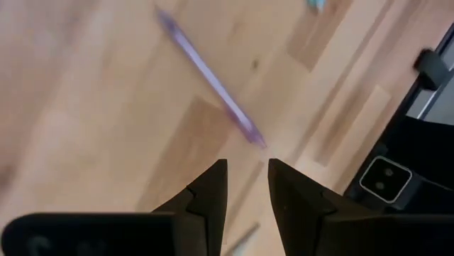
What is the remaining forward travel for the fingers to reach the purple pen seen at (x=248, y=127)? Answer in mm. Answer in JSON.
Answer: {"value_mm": 110}
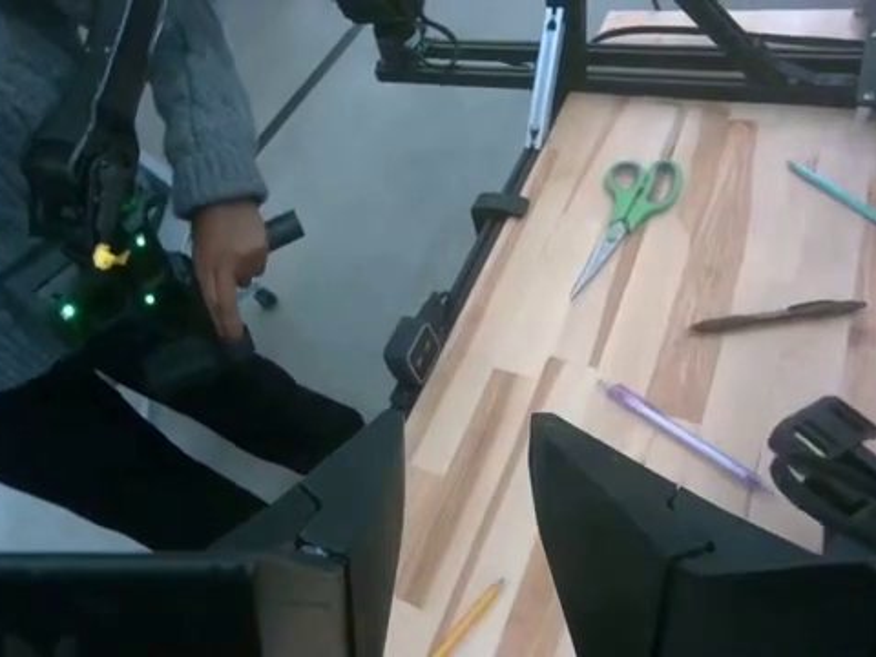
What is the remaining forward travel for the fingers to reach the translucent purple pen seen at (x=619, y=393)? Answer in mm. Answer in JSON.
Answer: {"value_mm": 350}
